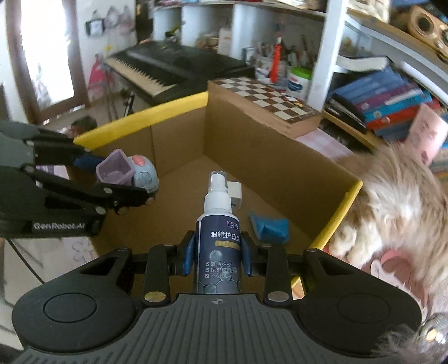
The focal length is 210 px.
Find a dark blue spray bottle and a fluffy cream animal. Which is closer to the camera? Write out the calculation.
Dark blue spray bottle: pixel (219, 244), depth ~ 11.3 cm
Fluffy cream animal: pixel (392, 195), depth ~ 22.3 cm
Depths: 11.3 < 22.3
Answer: dark blue spray bottle
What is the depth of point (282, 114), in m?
0.403
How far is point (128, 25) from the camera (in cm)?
164.7
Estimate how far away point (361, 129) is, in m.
0.411
